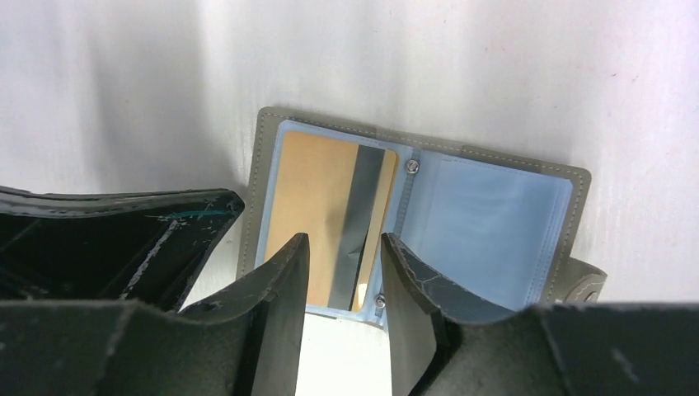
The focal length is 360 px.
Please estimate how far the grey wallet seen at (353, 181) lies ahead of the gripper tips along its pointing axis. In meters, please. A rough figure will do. ~0.03 m
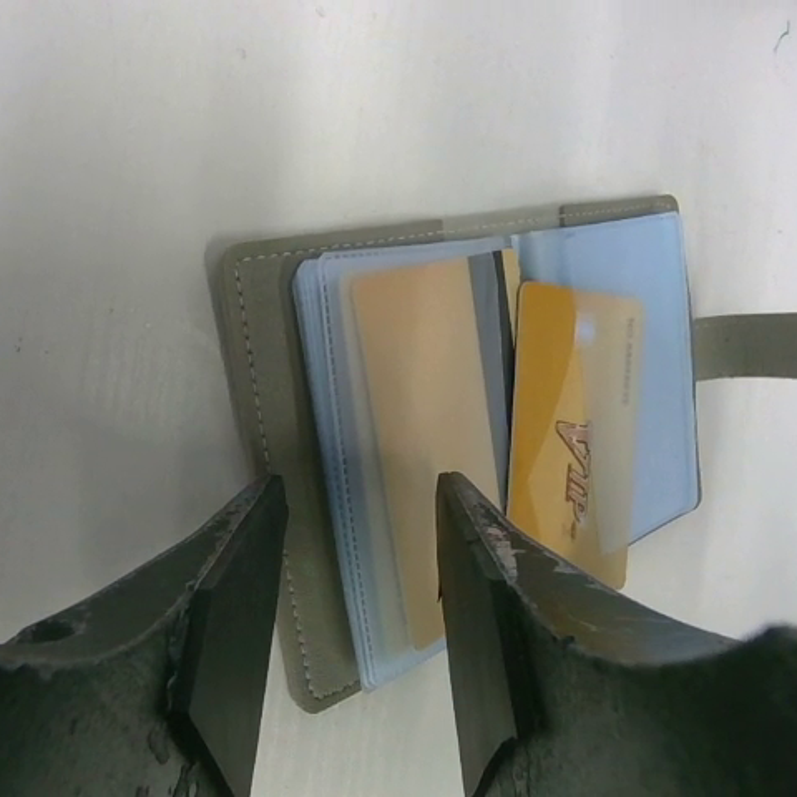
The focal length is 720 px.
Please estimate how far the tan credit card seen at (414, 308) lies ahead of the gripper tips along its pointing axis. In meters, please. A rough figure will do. ~0.04 m
